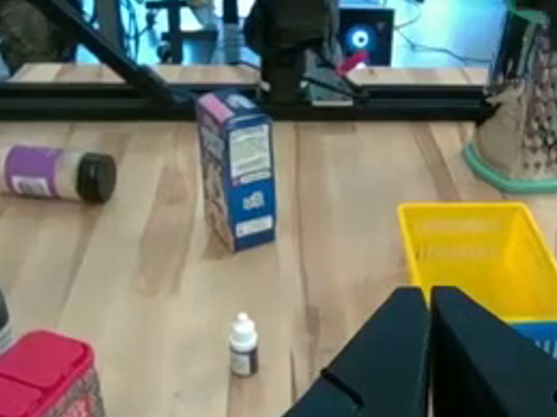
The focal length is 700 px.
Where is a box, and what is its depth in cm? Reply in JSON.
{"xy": [233, 123], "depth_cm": 55.6}
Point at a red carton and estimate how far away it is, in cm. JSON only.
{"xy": [31, 413], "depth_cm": 35.5}
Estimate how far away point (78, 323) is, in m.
0.524
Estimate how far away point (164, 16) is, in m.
2.839
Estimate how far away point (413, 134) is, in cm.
83.6
